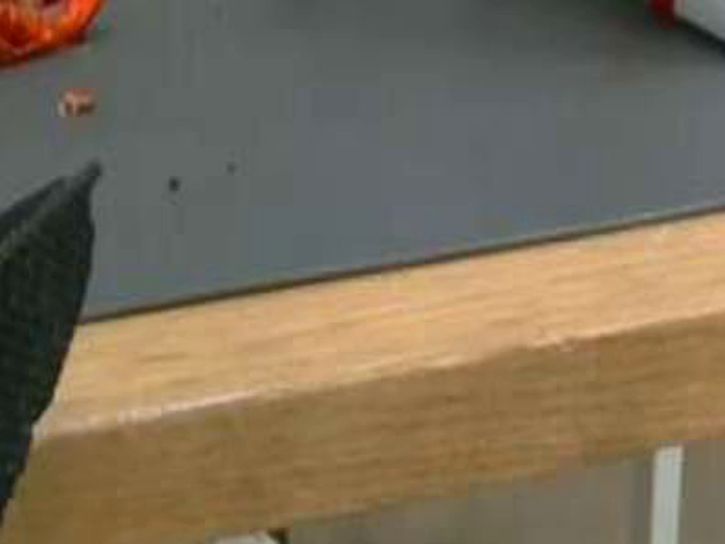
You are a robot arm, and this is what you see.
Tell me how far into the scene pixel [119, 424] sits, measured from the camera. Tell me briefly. Pixel [119, 424] is at a depth of 15.8cm.
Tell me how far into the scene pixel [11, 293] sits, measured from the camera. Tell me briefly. Pixel [11, 293] is at a depth of 9.7cm.
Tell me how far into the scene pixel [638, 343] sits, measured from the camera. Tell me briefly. Pixel [638, 343] is at a depth of 16.2cm.
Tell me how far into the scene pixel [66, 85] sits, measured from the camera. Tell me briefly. Pixel [66, 85] is at a depth of 32.4cm.
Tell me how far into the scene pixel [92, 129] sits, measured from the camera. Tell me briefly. Pixel [92, 129] is at a depth of 27.8cm.
